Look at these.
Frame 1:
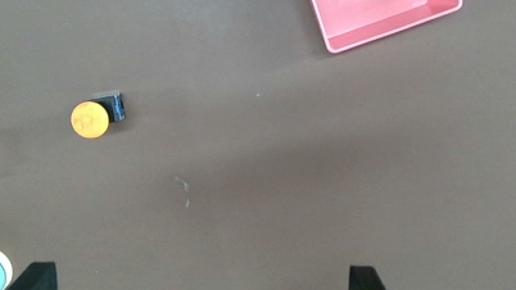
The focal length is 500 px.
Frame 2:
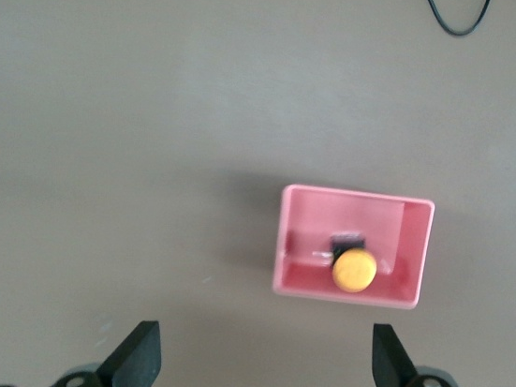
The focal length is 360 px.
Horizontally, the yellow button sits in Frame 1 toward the left.
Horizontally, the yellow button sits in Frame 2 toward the right.
